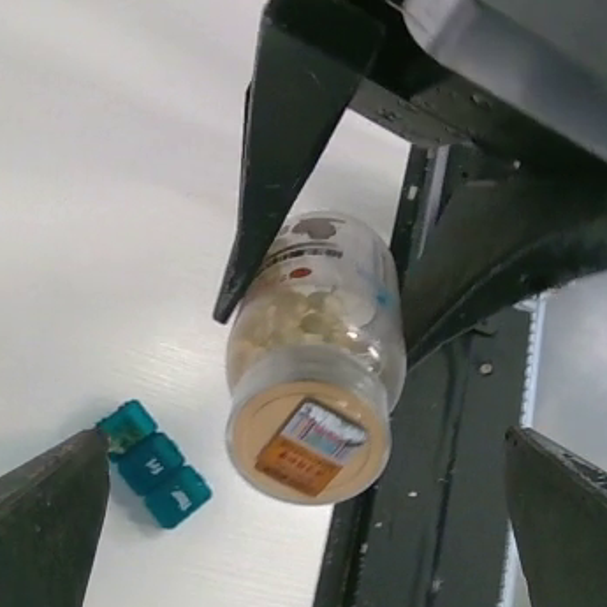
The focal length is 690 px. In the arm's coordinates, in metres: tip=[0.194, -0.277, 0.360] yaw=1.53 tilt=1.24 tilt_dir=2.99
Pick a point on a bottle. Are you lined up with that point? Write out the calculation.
Bottle: pixel (317, 347)
Where the gripper would land if lowered vertically: (276, 464)
Error right in the picture ≈ 0.008 m
Error up in the picture ≈ 0.028 m
Picture right, in the arm's axes = (cos(yaw), sin(yaw)) = (cos(1.53), sin(1.53)) = (0.041, 0.999)
Picture up, in the arm's axes = (-sin(yaw), cos(yaw)) = (-0.999, 0.041)
Move = error right × picture right + error up × picture up = 0.008 × (0.041, 0.999) + 0.028 × (-0.999, 0.041) = (-0.028, 0.009) m
Target = tip + move = (0.194, -0.277) + (-0.028, 0.009) = (0.166, -0.268) m
Length of the move = √((-0.028)² + 0.009²) = 0.029 m
Lined up (within 0.02 m)? 0.029 ≥ 0.02, so no
